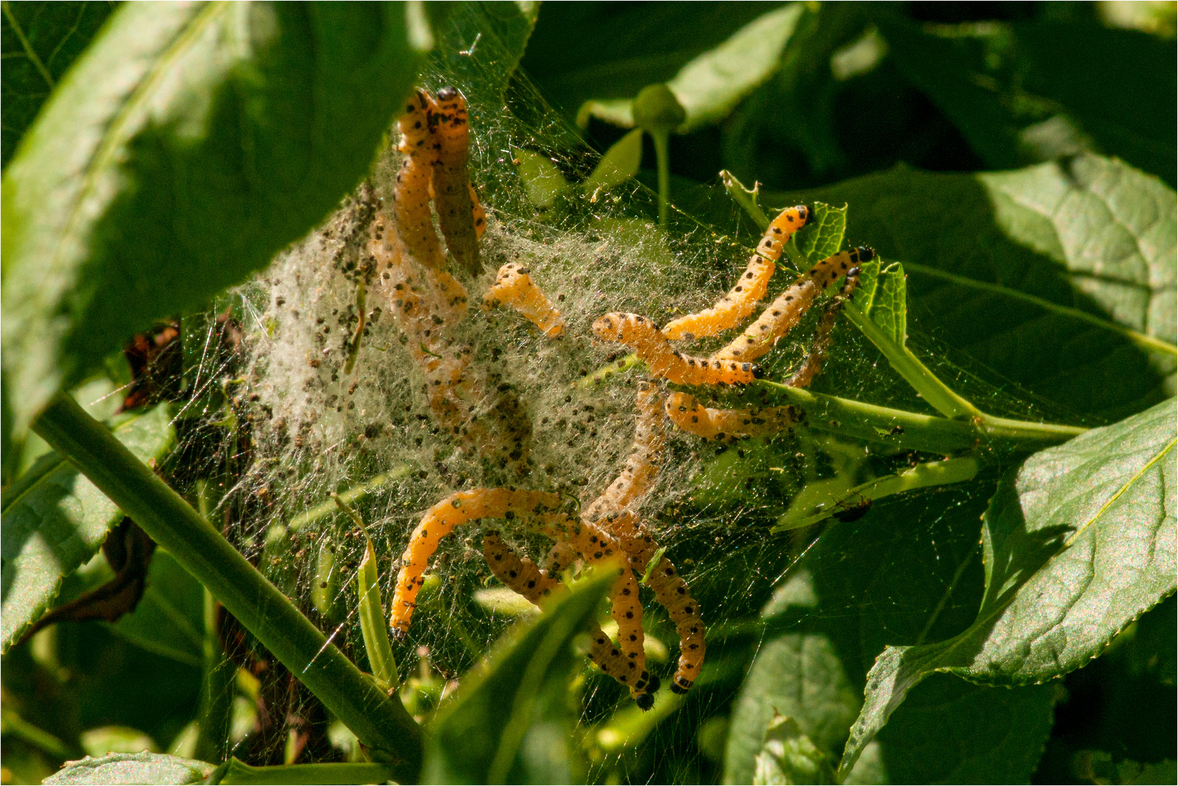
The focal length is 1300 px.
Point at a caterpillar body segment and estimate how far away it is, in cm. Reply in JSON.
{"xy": [454, 179], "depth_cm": 13.5}
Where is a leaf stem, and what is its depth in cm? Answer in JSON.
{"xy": [236, 584], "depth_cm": 11.5}
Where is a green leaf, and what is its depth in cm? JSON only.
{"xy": [374, 618], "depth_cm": 12.6}
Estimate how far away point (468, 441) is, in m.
0.145
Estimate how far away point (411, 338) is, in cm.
14.3
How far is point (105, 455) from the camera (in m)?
0.113
